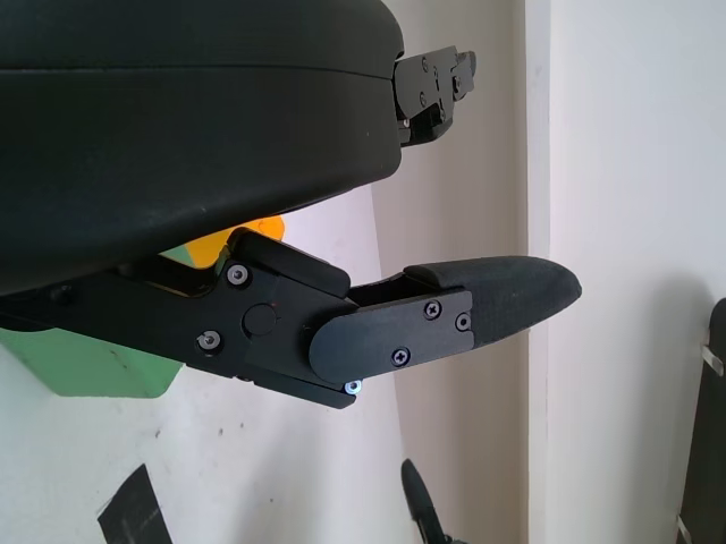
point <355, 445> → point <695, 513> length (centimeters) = 64.4
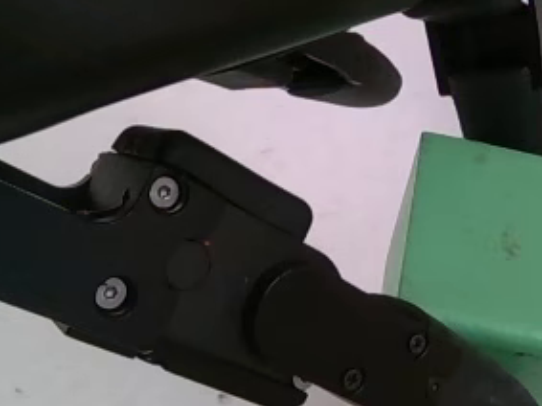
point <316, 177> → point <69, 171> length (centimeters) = 11.0
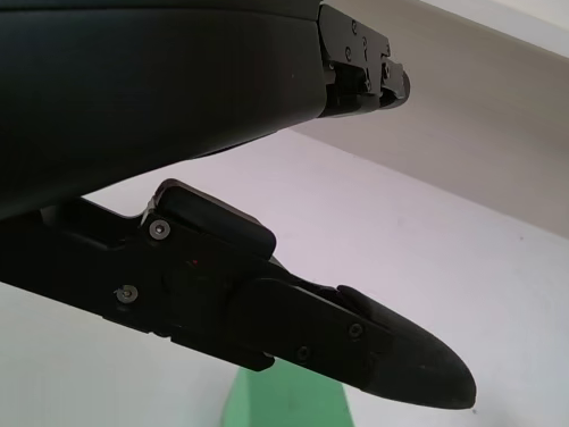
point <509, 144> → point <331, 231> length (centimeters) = 27.4
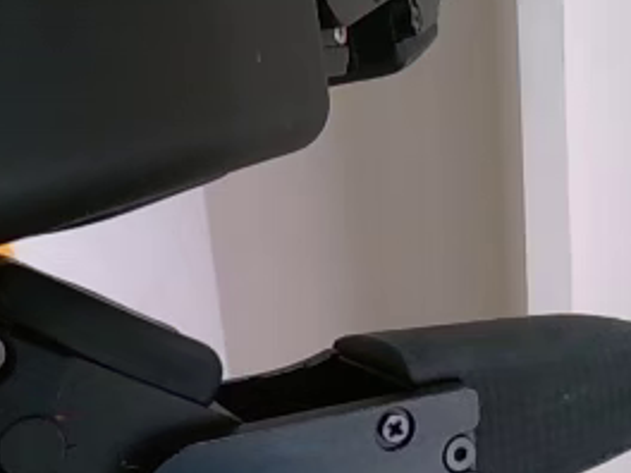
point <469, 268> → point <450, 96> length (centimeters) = 10.9
